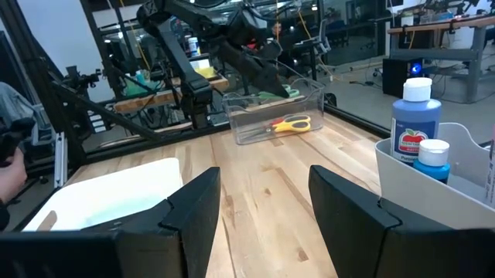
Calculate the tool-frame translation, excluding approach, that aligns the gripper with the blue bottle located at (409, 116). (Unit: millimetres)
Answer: right by 181 millimetres / down by 22 millimetres
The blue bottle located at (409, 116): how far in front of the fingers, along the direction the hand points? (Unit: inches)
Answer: 7.5 inches
